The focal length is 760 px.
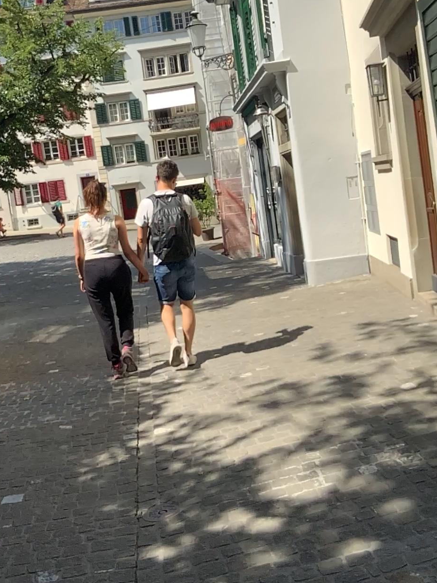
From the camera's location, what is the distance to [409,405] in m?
4.39

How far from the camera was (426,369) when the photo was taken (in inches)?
196

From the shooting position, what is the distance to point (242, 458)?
13.4ft

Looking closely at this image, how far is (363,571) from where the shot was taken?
8.98 feet

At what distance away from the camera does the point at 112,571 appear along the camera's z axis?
3.12m

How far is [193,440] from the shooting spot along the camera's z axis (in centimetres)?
450

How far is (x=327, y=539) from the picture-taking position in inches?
119

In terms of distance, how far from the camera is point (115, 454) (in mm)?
4458

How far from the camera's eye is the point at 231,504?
354cm
